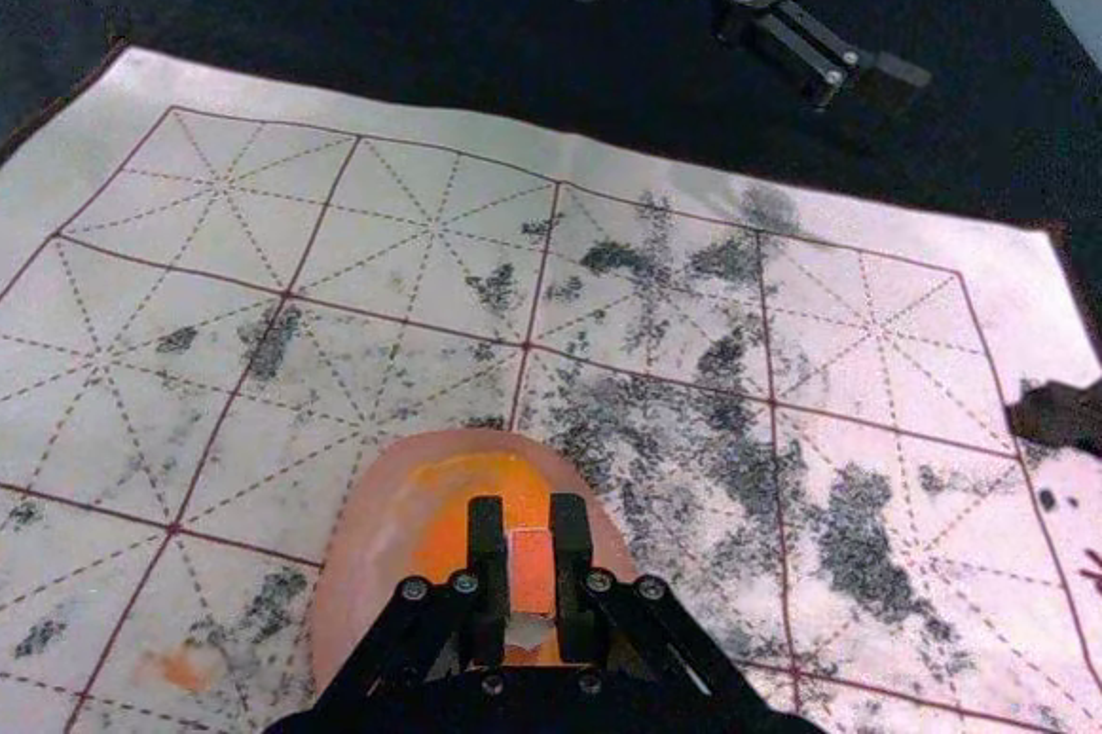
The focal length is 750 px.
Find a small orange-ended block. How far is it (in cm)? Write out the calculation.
Location: (530, 545)
Opposite edges: (529, 529), (533, 613)
Size in pixels = √((533 - 529)² + (613 - 529)²) = 84 px
Actual size ≈ 1.6 cm
Depth = focal length · actual size / size in pixels = 750 · 1.6 / 84 = 14.3 cm
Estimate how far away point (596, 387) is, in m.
0.288
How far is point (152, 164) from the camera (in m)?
0.341
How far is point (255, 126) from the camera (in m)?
0.365
